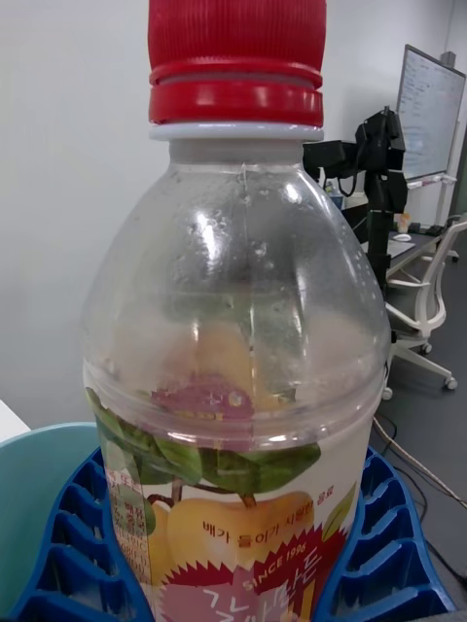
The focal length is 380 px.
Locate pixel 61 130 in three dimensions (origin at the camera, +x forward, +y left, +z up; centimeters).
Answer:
(124.8, 55.4, 60.6)

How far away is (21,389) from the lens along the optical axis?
1.396 meters

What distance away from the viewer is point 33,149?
1200 millimetres

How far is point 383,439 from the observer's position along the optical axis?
1.730 m

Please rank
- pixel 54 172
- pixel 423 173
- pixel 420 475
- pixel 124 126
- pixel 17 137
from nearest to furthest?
pixel 17 137 → pixel 54 172 → pixel 124 126 → pixel 420 475 → pixel 423 173

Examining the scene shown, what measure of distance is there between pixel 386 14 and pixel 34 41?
8.356 ft

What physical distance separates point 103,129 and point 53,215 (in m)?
0.359

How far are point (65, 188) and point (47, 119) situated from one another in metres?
0.216

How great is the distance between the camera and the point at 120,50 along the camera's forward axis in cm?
131.8

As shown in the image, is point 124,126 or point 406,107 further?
point 406,107

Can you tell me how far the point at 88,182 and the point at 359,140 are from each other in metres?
1.082

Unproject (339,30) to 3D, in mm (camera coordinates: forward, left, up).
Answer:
(2224, -646, 1676)

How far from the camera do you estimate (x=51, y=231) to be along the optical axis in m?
1.315

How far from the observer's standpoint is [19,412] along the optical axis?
1413 mm

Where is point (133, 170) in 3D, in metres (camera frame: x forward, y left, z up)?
(1.487, 0.374, 0.562)

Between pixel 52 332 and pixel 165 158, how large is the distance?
83.4cm

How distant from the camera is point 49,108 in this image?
120.2 cm

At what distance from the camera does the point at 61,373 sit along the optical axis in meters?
1.501

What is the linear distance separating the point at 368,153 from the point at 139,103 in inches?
45.91

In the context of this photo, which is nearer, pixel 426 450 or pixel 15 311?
pixel 15 311

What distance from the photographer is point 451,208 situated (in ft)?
17.834

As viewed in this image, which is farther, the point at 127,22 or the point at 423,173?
the point at 423,173

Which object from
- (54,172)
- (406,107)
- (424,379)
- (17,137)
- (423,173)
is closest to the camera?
(17,137)
